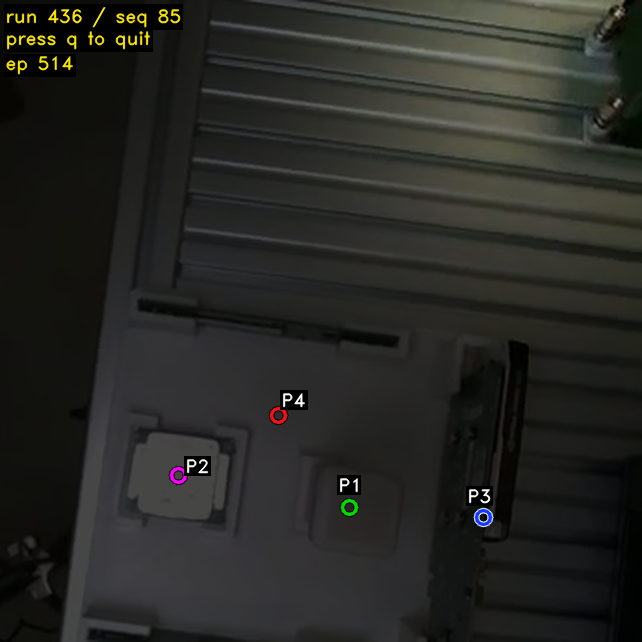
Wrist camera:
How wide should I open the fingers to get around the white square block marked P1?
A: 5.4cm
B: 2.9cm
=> B
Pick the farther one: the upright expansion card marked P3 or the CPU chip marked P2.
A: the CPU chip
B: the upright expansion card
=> A
